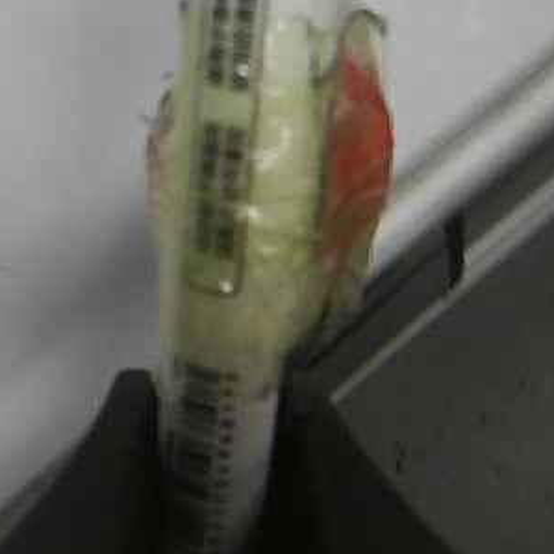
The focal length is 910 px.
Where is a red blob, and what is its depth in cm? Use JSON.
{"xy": [362, 145], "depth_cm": 9.6}
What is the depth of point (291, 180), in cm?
8.6
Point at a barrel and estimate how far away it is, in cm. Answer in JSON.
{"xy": [247, 145], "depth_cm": 8.4}
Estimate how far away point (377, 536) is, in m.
0.079
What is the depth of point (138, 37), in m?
0.167
